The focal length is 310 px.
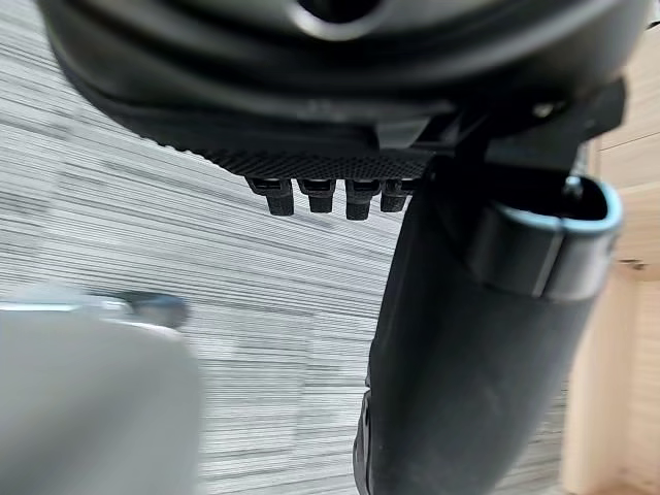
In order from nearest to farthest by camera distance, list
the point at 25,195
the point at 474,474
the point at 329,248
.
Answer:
the point at 474,474 < the point at 25,195 < the point at 329,248

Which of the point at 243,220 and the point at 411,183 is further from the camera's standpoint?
the point at 243,220

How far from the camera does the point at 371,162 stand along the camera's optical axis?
0.213 feet

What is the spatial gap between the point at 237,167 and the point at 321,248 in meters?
0.58

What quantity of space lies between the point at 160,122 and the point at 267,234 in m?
0.56

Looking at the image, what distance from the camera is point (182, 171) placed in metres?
0.53

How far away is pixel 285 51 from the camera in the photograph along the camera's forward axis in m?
0.04

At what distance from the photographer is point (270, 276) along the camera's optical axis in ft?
1.99

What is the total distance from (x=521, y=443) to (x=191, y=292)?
22.26 inches

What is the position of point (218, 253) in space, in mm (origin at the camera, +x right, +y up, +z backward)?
(-229, 16, -557)

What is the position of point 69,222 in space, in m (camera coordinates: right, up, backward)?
(-0.417, 0.060, -0.463)

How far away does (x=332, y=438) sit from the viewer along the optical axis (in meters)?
0.69

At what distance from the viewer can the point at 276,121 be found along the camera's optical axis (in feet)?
0.16

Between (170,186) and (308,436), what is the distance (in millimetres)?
566

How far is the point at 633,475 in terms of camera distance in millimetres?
1007

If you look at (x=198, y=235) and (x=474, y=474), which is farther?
(x=198, y=235)

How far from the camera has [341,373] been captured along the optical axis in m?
0.69

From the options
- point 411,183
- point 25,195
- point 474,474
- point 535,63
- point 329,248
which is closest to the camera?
point 535,63

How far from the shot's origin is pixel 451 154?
0.05 m

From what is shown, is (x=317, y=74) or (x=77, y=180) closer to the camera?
(x=317, y=74)

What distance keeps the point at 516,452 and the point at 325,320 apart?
621 millimetres

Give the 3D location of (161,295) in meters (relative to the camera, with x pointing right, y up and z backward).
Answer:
(-0.307, -0.056, -0.515)

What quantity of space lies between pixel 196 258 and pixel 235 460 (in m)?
0.39
